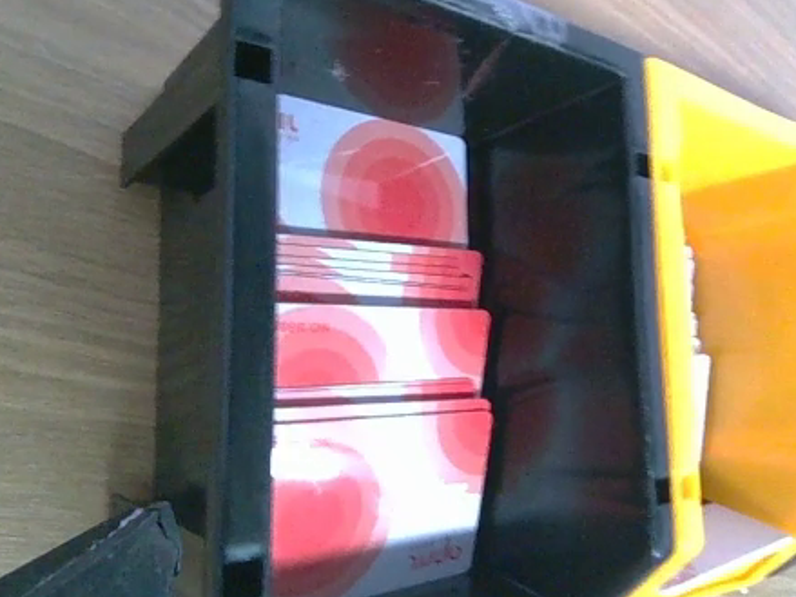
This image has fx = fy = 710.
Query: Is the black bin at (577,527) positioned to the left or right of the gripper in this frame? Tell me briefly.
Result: Relative to my fingers, the black bin at (577,527) is on my right.
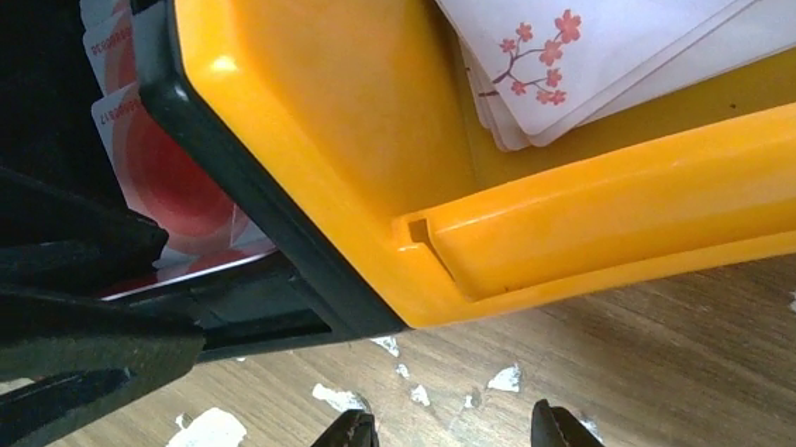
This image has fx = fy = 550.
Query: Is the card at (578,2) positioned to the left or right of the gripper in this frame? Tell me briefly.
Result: Relative to my fingers, the card at (578,2) is on my right.
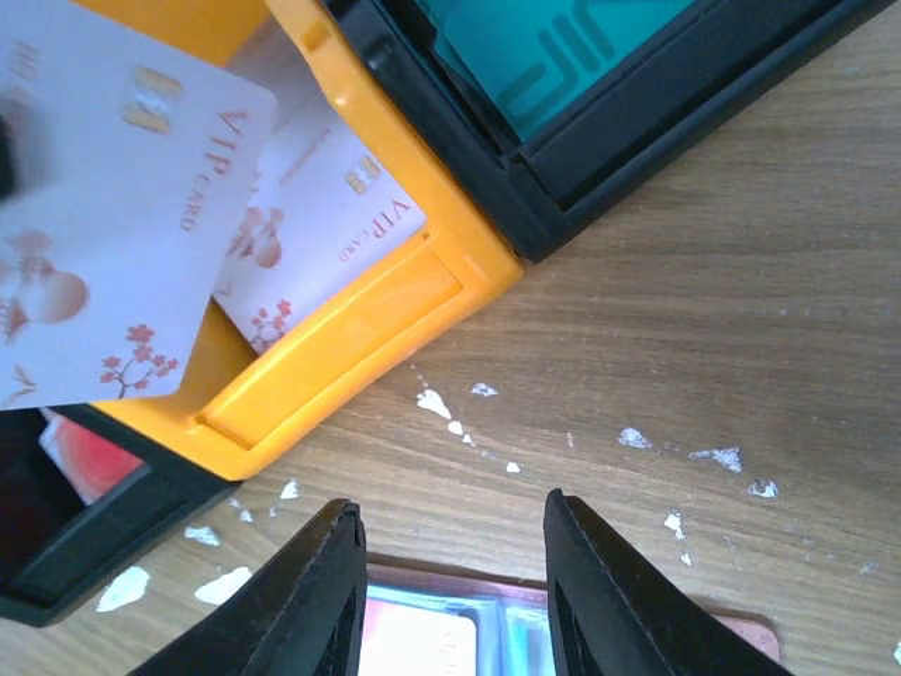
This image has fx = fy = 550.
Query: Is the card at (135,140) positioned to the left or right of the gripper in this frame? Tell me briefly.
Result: Relative to my fingers, the card at (135,140) is on my left.
